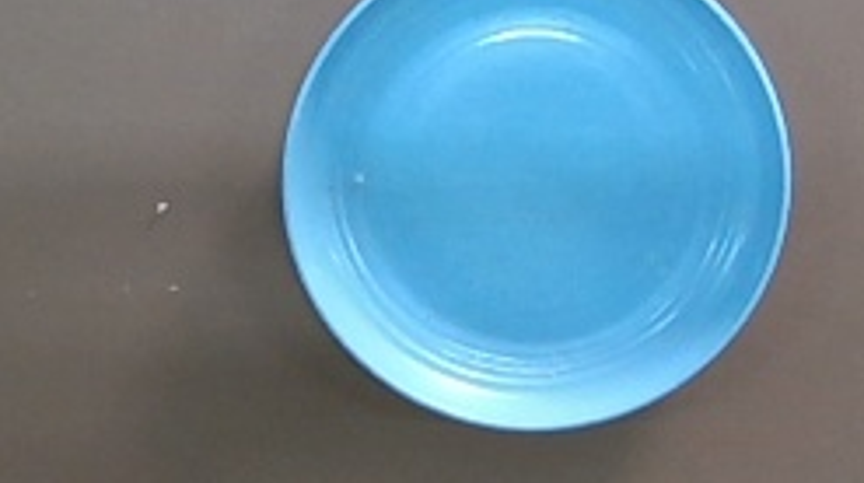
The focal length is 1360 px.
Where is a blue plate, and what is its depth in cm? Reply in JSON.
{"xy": [536, 148], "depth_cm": 54.6}
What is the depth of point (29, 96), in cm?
54.2
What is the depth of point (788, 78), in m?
0.553
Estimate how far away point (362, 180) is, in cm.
54.4
